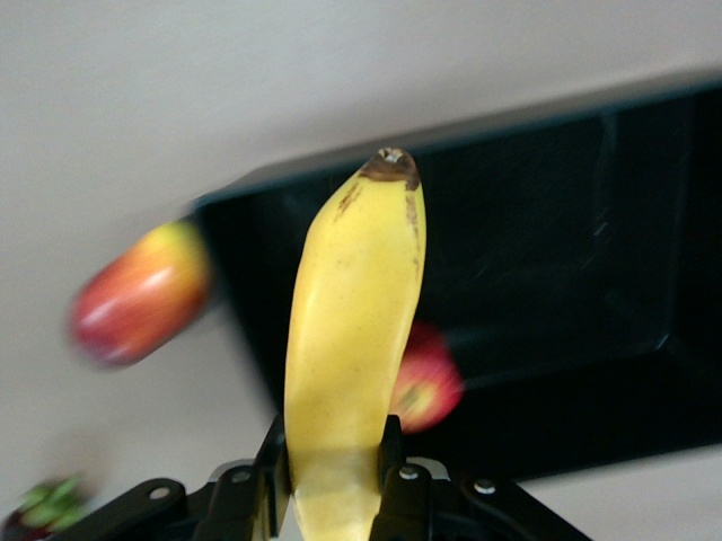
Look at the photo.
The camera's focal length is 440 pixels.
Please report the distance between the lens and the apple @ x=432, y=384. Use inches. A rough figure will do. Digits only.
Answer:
12
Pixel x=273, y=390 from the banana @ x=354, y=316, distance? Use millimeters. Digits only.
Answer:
153
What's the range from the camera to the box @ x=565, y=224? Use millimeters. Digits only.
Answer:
321
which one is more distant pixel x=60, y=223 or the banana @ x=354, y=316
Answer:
pixel x=60, y=223
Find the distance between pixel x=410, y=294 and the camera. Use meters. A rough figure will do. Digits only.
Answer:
0.14
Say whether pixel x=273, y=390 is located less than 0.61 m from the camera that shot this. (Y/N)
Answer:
Y
